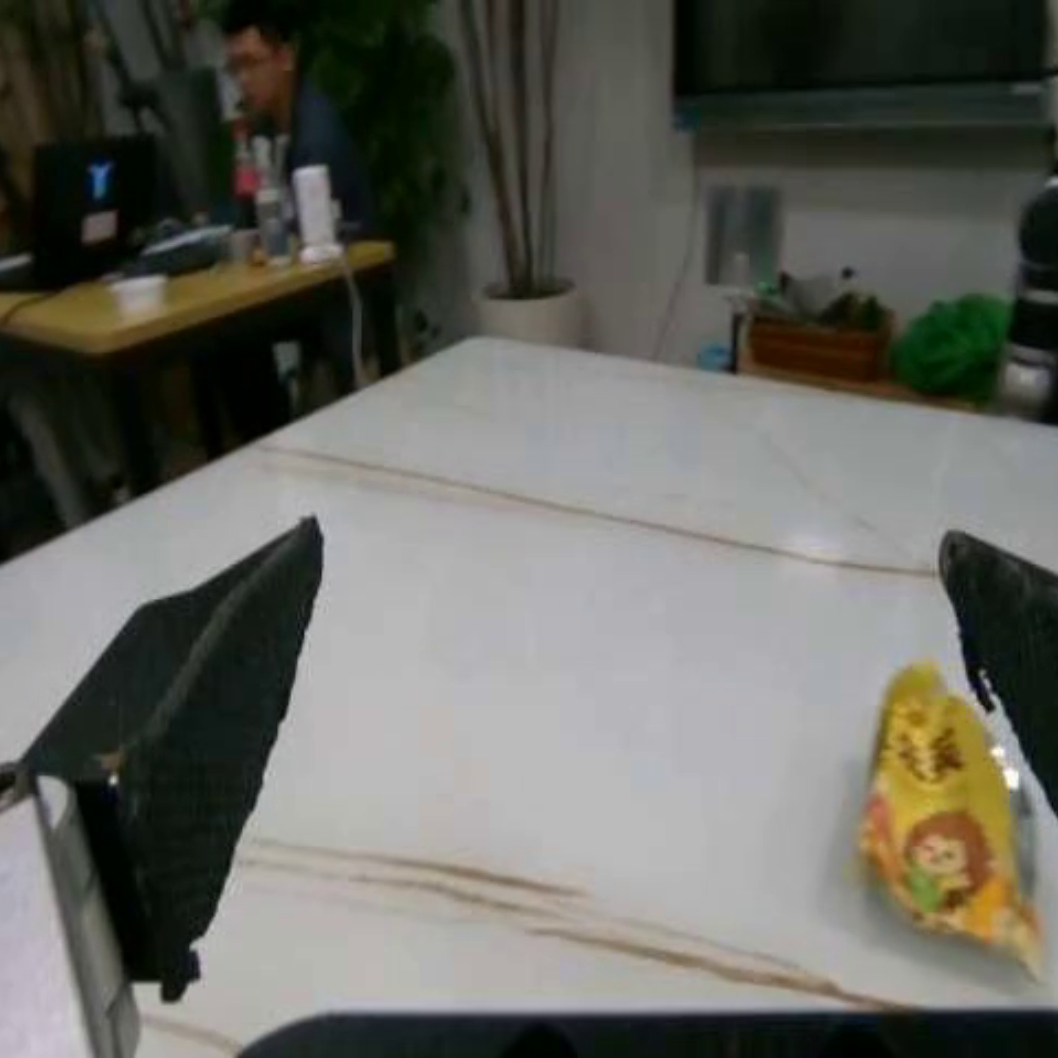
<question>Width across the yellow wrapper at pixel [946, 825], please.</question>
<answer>It's about 6.3 centimeters across.</answer>
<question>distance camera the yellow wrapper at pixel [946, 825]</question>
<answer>It's roughly 29.7 centimeters from the lens.</answer>
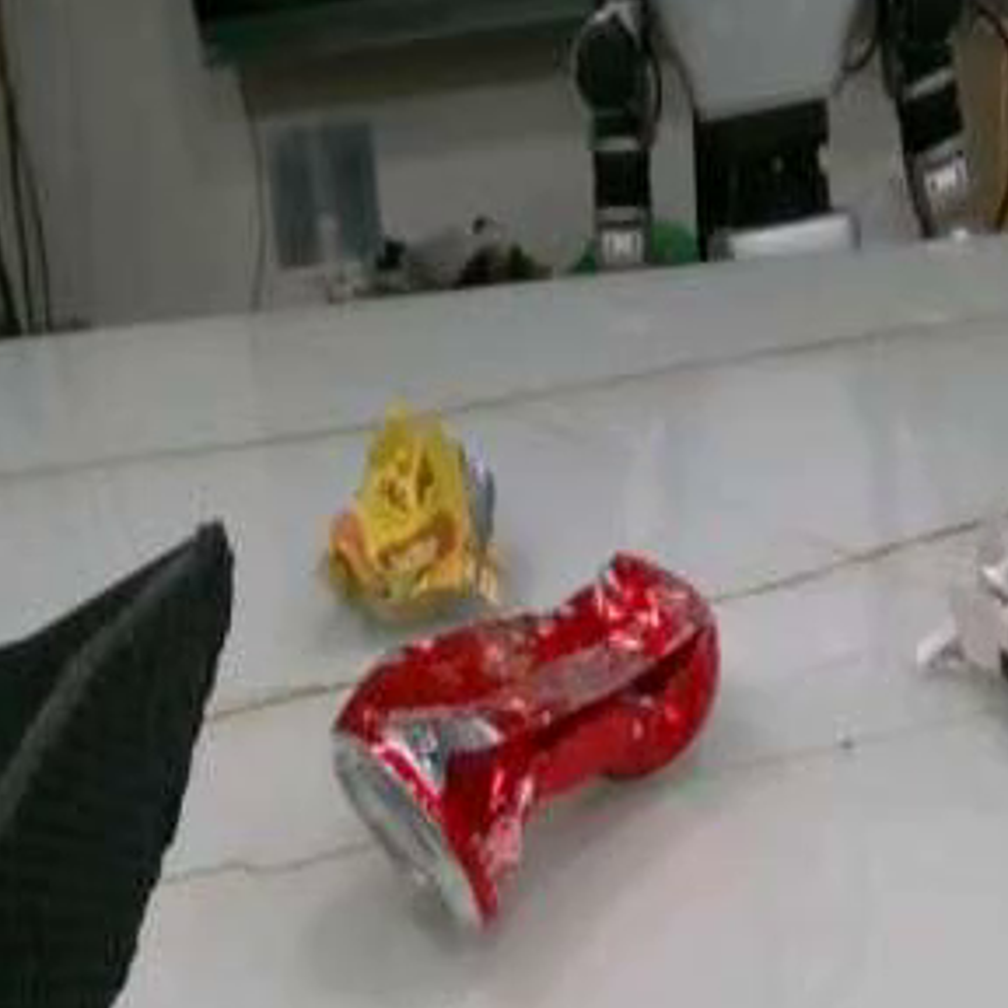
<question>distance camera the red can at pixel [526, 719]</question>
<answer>It's roughly 31.4 centimeters from the lens.</answer>
